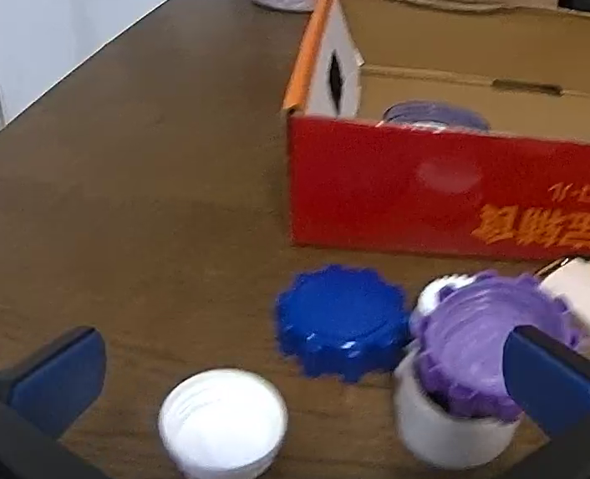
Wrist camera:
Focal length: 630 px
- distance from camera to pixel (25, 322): 10.3 in
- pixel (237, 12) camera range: 24.6 in
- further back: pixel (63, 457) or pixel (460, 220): Pixel (460, 220)
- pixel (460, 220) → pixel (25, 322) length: 8.1 in
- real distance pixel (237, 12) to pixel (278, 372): 19.0 in
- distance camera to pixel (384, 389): 9.4 in
